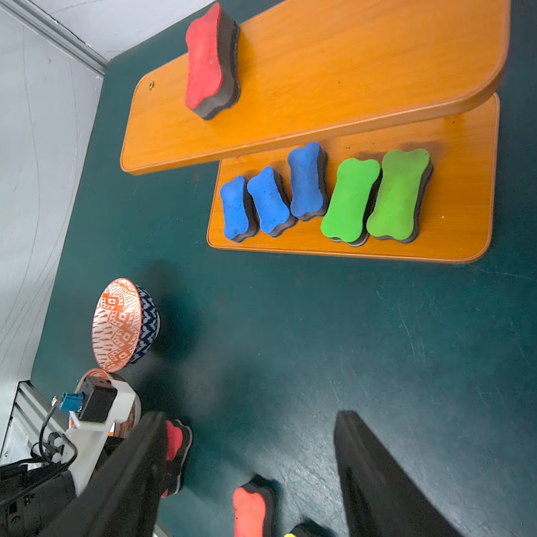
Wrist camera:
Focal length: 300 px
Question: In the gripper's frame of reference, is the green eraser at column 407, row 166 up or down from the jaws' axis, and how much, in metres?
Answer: The gripper's vertical error to the green eraser at column 407, row 166, expressed in its own frame, is 0.043 m up.

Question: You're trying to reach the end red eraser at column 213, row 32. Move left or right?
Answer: Left for the end red eraser at column 213, row 32.

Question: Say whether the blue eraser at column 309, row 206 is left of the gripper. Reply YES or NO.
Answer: NO

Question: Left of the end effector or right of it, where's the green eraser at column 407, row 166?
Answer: Should be right.

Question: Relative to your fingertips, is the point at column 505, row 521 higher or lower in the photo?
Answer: In the photo, the point at column 505, row 521 appears lower than the fingertips.

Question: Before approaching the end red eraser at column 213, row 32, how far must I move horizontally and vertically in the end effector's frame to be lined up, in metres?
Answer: The gripper should go 0.024 m left and 0.129 m up.

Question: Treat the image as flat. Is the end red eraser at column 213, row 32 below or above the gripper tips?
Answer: In the image, the end red eraser at column 213, row 32 is above the gripper tips.

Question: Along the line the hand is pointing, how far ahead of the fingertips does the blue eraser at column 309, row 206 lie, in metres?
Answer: I'd say 0.229 m.

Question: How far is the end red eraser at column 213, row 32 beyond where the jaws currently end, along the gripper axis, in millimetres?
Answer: 195 mm forward.

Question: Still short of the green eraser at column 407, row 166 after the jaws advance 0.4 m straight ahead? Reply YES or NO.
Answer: NO

